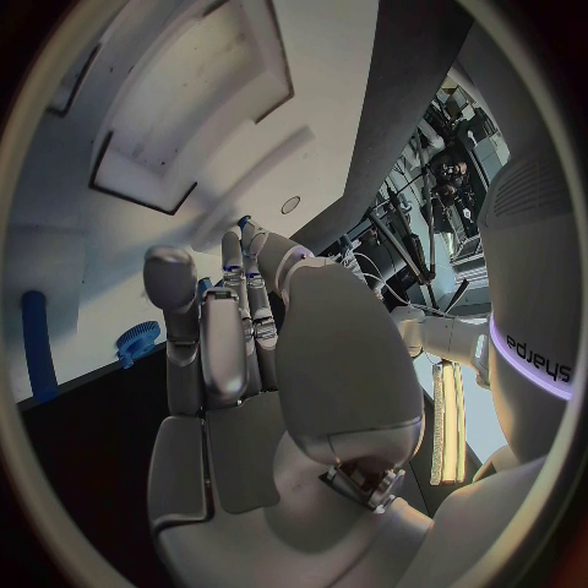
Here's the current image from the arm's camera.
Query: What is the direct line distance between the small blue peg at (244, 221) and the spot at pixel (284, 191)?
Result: It comes to 1.6 inches.
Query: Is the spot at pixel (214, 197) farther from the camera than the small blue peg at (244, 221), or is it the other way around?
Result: The small blue peg at (244, 221) lies farther out.
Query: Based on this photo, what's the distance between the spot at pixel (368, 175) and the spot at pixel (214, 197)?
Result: Around 9.9 inches.
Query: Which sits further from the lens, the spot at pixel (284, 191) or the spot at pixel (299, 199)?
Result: I'd go with the spot at pixel (299, 199).
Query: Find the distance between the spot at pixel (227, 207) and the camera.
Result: Roughly 4.0 inches.
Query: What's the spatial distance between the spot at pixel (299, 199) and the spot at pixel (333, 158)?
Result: roughly 1.9 inches
